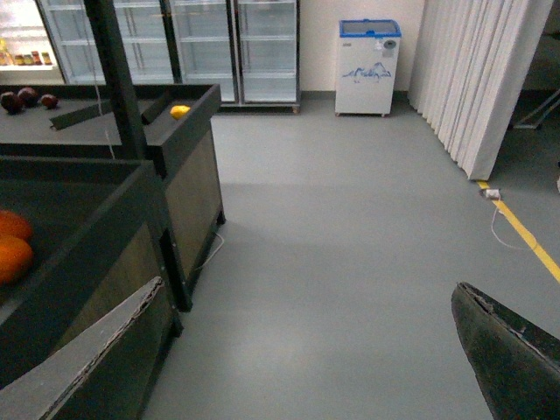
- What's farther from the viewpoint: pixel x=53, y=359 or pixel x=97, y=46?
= pixel x=97, y=46
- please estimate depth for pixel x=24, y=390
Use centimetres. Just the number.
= 6.1
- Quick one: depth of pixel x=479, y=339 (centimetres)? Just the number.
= 8.8
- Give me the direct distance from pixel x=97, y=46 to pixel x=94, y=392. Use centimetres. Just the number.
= 95.3
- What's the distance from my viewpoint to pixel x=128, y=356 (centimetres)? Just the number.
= 7.9
